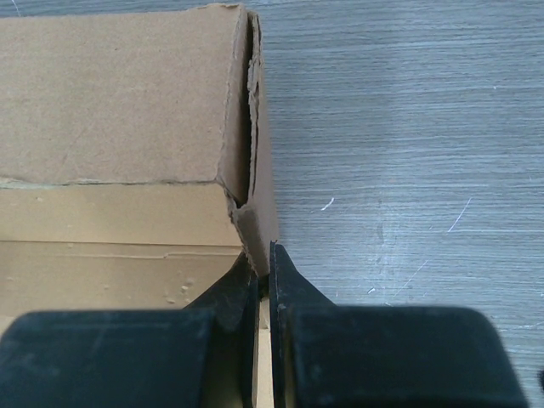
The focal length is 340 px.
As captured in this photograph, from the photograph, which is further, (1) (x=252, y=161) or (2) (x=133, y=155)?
(1) (x=252, y=161)

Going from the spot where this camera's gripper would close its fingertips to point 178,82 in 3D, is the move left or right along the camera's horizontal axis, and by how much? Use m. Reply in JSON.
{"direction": "left", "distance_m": 0.017}

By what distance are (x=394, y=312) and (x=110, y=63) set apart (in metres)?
0.078

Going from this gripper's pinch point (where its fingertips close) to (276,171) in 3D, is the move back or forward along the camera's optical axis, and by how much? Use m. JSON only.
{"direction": "forward", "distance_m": 0.090}

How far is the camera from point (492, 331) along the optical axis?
0.033 meters

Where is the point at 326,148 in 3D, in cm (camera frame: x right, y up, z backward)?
(4.2, 4.2, -23.4)

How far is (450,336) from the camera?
1.28 inches

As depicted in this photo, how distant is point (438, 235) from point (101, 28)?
0.766 feet

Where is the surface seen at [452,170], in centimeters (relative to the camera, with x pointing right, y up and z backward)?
(12.8, 2.6, -22.9)

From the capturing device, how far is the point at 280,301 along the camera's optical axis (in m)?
0.083

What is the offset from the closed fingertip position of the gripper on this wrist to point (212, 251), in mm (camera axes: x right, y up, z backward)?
(-39, -15, -102)

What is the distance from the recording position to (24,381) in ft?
0.100

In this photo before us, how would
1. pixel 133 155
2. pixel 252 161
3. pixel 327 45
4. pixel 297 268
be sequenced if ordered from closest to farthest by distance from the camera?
pixel 133 155 → pixel 252 161 → pixel 327 45 → pixel 297 268

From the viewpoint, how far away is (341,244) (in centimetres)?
24.4

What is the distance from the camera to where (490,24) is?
21.2 cm

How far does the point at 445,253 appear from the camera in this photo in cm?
23.8

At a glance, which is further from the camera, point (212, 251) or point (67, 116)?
point (212, 251)

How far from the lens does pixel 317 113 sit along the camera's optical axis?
23.1cm

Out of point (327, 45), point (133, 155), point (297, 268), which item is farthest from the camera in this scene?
point (297, 268)

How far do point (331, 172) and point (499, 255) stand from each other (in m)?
0.133

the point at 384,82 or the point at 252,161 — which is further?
the point at 384,82

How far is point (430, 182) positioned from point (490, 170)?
4.0cm

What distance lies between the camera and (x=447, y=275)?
0.240 m

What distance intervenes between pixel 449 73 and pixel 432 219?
0.099 metres

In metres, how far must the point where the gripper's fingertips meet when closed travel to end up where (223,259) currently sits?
0.110

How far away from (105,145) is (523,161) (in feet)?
0.851

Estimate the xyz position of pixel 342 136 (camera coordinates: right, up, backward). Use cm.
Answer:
(5.2, 5.0, -23.2)
